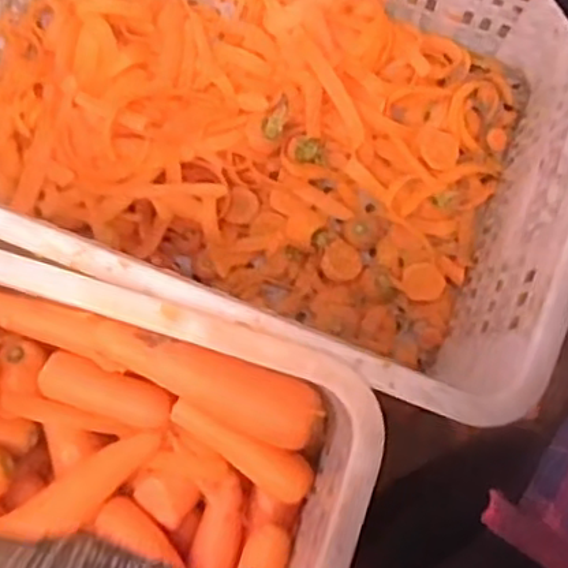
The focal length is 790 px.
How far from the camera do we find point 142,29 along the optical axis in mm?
738

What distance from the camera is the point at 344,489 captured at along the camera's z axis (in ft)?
1.49

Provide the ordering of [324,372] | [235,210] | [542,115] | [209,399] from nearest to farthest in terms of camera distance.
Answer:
[324,372] → [209,399] → [542,115] → [235,210]

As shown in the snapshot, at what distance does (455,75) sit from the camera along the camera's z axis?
0.74 m

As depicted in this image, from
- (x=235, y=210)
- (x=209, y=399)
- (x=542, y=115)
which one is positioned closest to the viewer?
(x=209, y=399)

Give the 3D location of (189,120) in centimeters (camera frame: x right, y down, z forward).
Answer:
(-8.7, -15.2, 72.6)

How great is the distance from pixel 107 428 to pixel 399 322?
0.893 feet

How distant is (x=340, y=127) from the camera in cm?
73.6

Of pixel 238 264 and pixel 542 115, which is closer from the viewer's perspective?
pixel 542 115

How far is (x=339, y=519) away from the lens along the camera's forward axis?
1.468 feet

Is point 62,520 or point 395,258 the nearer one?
point 62,520

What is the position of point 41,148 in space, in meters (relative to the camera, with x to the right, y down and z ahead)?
(-0.205, -0.116, 0.671)

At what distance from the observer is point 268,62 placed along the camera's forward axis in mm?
727

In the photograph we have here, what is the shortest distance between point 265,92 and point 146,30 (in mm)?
129

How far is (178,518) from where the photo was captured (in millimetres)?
600

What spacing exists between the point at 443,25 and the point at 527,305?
1.114ft

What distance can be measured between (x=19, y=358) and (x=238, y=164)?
248 millimetres

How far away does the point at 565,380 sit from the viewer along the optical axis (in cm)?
71.3

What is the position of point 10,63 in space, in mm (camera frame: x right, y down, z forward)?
(-258, -209, 742)

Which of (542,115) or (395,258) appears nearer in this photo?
(542,115)

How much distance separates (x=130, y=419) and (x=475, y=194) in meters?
0.37

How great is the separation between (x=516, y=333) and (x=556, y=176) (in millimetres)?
126

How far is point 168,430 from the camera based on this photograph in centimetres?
61.2
